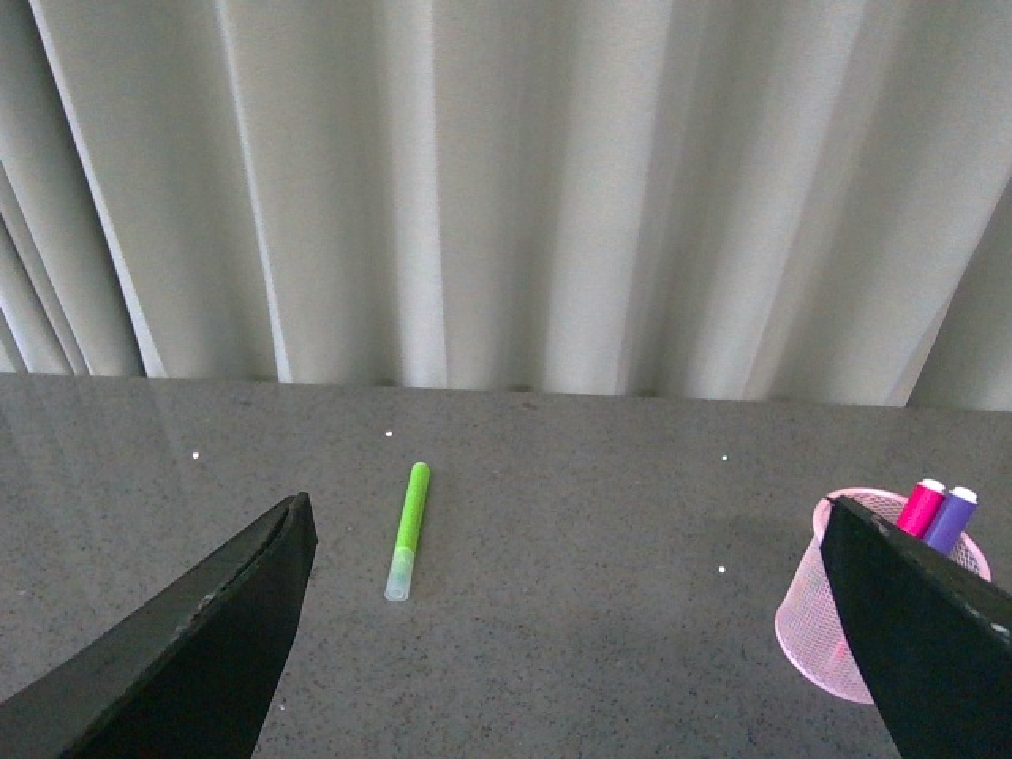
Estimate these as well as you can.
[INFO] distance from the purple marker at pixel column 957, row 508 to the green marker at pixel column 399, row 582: 0.335m
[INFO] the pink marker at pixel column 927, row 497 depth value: 0.332m
